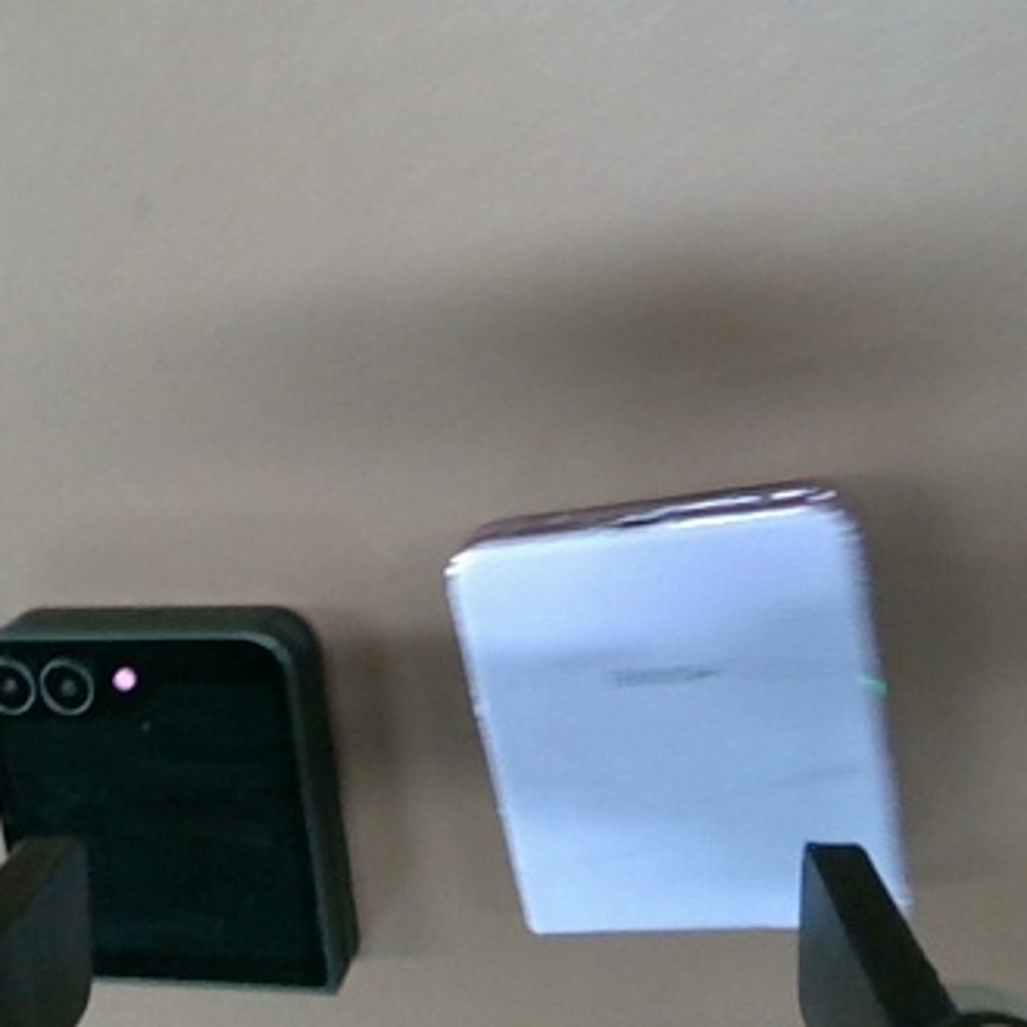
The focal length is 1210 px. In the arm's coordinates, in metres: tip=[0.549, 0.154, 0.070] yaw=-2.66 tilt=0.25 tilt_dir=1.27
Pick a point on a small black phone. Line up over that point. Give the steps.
Small black phone: pixel (173, 791)
Where the gripper would land: (528, 655)
Error right in the image ≈ -0.075 m
Error up in the image ≈ -0.036 m
Image right, in the arm's axes = (cos(yaw), sin(yaw)) = (cos(-2.66), sin(-2.66)) = (-0.886, -0.463)
Image up, in the arm's axes = (-sin(yaw), cos(yaw)) = (0.463, -0.886)
Move = error right × image right + error up × image up = -0.075 × (-0.886, -0.463) + (-0.036) × (0.463, -0.886) = (0.050, 0.067) m
Target = tip + move = (0.549, 0.154) + (0.050, 0.067) = (0.599, 0.221) m
Length of the move = √(0.050² + 0.067²) = 0.084 m
Already lined up (within 0.02 m)? 0.084 ≥ 0.02, so no
